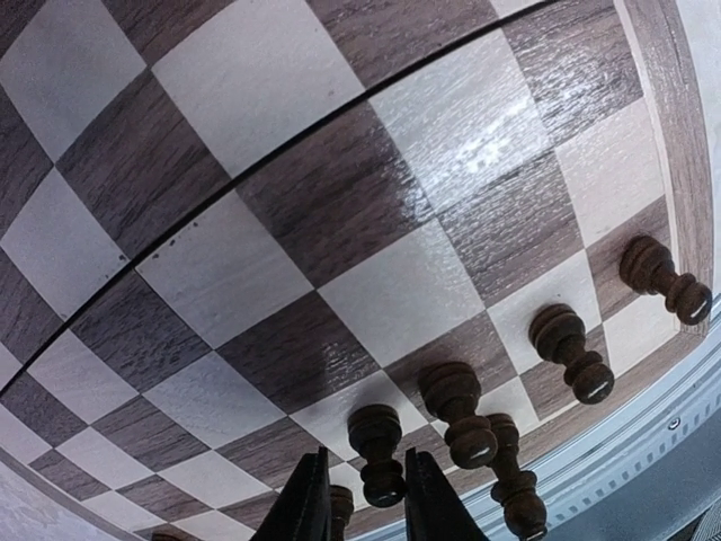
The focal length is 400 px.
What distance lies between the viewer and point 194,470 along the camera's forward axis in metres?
0.116

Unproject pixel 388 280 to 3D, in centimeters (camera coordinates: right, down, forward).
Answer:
(0.6, 0.2, 8.9)

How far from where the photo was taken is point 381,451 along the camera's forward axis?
0.321ft

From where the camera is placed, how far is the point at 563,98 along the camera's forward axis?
72 millimetres

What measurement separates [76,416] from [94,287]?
0.180 ft

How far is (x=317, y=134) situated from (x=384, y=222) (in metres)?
0.023

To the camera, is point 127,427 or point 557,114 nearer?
point 557,114

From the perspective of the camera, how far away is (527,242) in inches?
3.48

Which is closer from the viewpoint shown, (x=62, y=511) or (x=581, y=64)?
(x=581, y=64)

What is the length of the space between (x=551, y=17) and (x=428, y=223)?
5.2 centimetres

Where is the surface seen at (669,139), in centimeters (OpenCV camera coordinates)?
(8.1, -3.5, 7.9)

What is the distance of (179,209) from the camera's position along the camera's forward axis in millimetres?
75

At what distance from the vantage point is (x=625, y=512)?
0.250 meters

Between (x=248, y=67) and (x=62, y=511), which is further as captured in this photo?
(x=62, y=511)

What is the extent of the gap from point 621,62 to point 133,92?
0.104m

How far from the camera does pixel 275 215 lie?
78mm

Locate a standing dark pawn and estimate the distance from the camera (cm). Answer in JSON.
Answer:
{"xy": [377, 443], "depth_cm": 9.9}

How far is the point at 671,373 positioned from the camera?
16.6 cm
